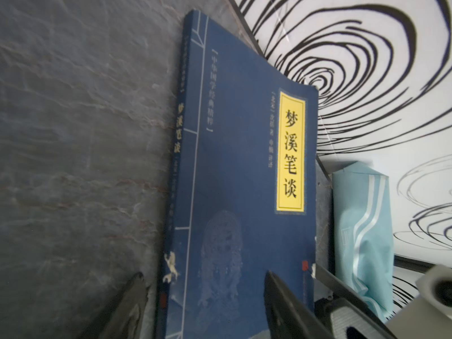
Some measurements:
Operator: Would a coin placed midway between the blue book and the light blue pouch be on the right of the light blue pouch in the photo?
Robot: no
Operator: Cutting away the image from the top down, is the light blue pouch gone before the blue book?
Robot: no
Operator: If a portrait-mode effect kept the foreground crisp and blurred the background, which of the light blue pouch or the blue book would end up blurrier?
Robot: the light blue pouch
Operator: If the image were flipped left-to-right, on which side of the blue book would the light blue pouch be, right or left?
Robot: left
